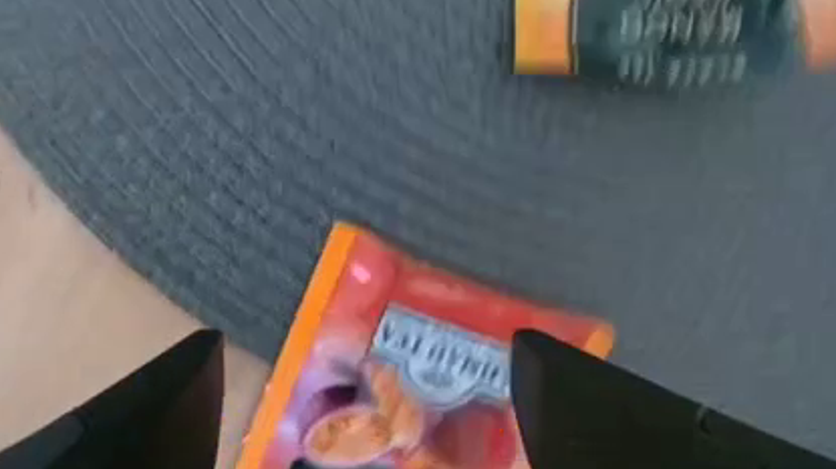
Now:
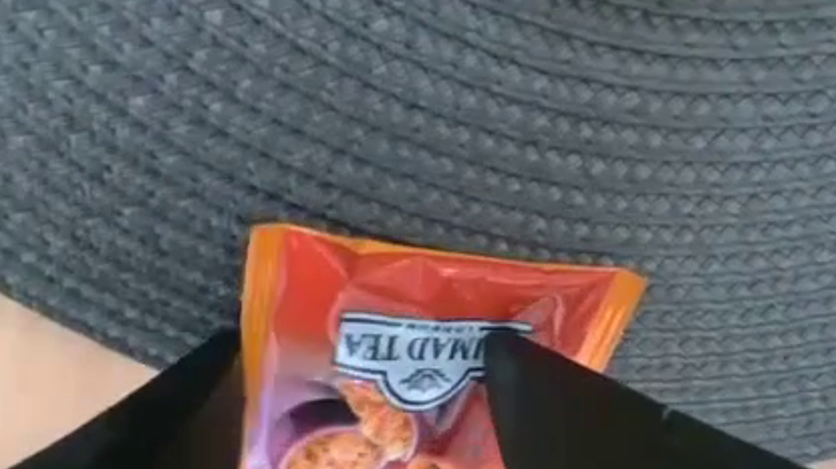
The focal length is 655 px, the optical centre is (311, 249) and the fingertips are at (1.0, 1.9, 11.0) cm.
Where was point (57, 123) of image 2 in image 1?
[180, 124]
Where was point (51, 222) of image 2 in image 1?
[156, 195]
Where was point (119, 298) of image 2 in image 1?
[193, 261]
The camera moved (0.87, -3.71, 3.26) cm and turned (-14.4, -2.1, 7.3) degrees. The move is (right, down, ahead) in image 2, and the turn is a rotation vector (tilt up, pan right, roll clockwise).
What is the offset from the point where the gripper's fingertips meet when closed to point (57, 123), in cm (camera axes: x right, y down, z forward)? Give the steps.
Match in image 1: (180, 124)
Lens distortion: small
With the camera's turn undone = (180, 124) rotated by (14.4, 2.1, -7.3) degrees = (168, -39)
Parallax in y = -39 - 123 = -162 px
Pixels from centre = -39 - 249 = -288 px
Depth = (focal length * move down - pixels from centre * move ahead) / parallax = (655 * (-3.71) - (-288) * 3.26) / (-162) = (-2430.05 - (-938.88)) / (-162) = -1491.17 / (-162) = 9.2 cm
Right of the camera = (x - centre x) * depth / focal length = (57 - 311) * 9.2 / 655 = -3.6 cm
Down from the camera = (y - centre y) * depth / focal length = (123 - 249) * 9.2 / 655 = -1.8 cm
Offset = (right, down, depth) - fingertips = (-3.6, -1.8, 9.2) - (1.0, 1.9, 11.0) = (-4.6, -3.7, -1.8) cm
Between the fingers? no
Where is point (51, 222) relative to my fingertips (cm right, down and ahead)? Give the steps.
Match in image 1: (156, 195)
Lens distortion: small
With the camera's turn undone = (156, 195) rotated by (14.4, 2.1, -7.3) degrees = (157, 44)
Parallax in y = 44 - 222 = -178 px
Pixels from centre = 44 - 249 = -205 px
Depth = (focal length * move down - pixels from centre * move ahead) / parallax = (655 * (-3.71) - (-205) * 3.26) / (-178) = (-2430.05 - (-668.3)) / (-178) = -1761.75 / (-178) = 9.9 cm
Right of the camera = (x - centre x) * depth / focal length = (51 - 311) * 9.9 / 655 = -3.9 cm
Down from the camera = (y - centre y) * depth / focal length = (222 - 249) * 9.9 / 655 = -0.4 cm
Offset = (right, down, depth) - fingertips = (-3.9, -0.4, 9.9) - (1.0, 1.9, 11.0) = (-4.9, -2.3, -1.1) cm
Between the fingers? no
